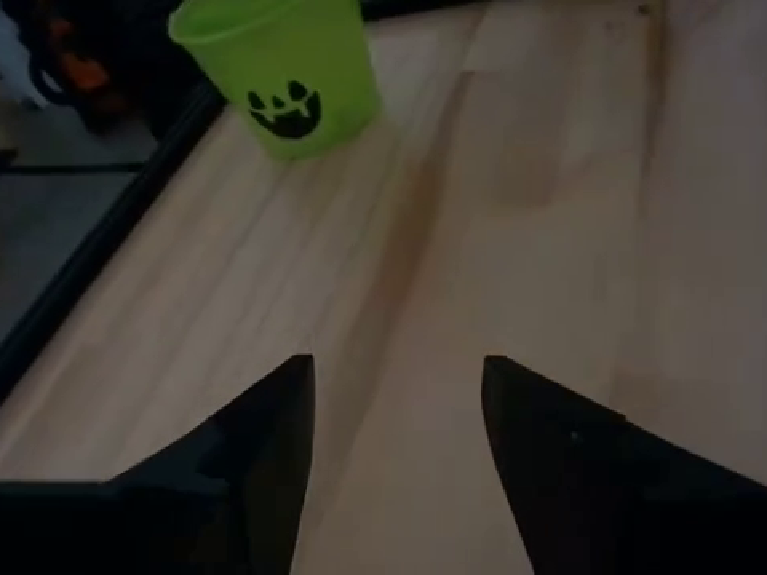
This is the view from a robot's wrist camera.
[request] For alignment with the green bucket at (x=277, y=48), how much vertical motion in the tool frame does the gripper need, in metres?
[reply] 0.091 m up.
[request] Approach-axis distance from fingertips to the green bucket, please. Report lengths in metres.
[reply] Roughly 0.286 m.
[request] How much do the fingers need to go left or right to get in line with the green bucket, in metres?
[reply] 0.065 m to the left.
